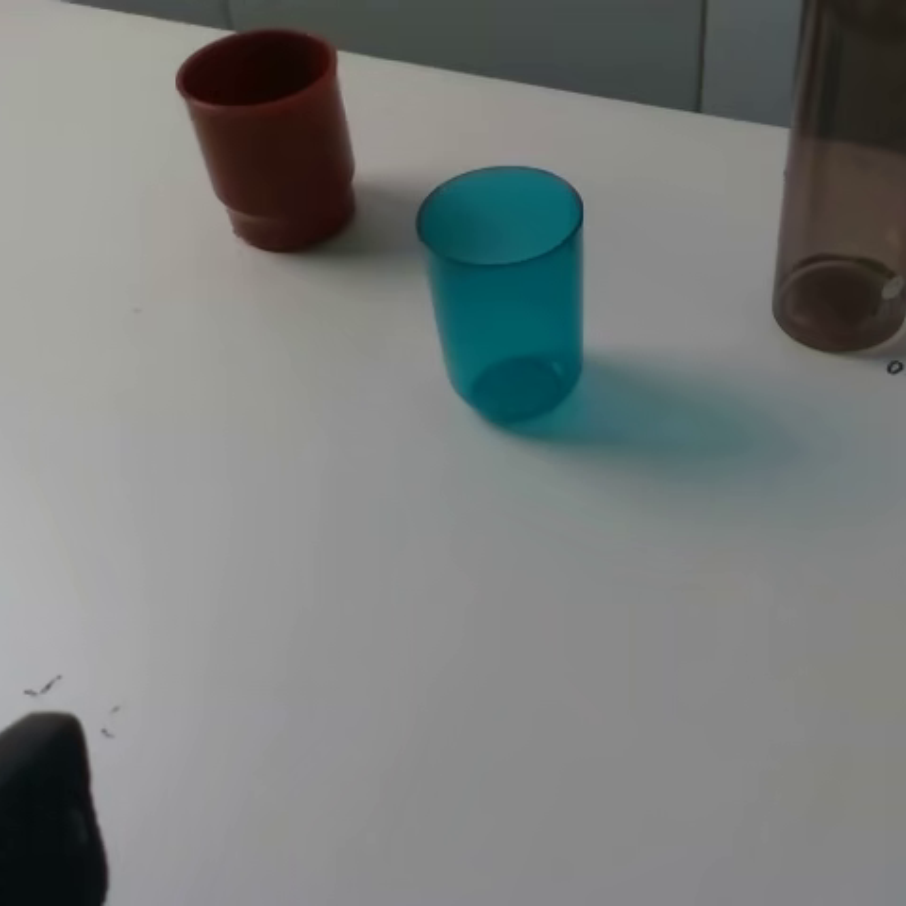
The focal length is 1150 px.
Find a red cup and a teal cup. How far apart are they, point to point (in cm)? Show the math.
Red cup: at (272, 134), depth ≈ 48.6 cm
Teal cup: at (503, 287), depth ≈ 38.0 cm
Offset across the image ≈ 12.5 cm
Depth offset = 48.6 - 38.0 = 10.6 cm
Total distance = sqrt(offset across the image^2 + depth offset^2) = sqrt(12.5^2 + 10.6^2) = 16.4 cm
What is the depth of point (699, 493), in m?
0.405
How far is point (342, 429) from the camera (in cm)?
44.1
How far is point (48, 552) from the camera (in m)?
0.414
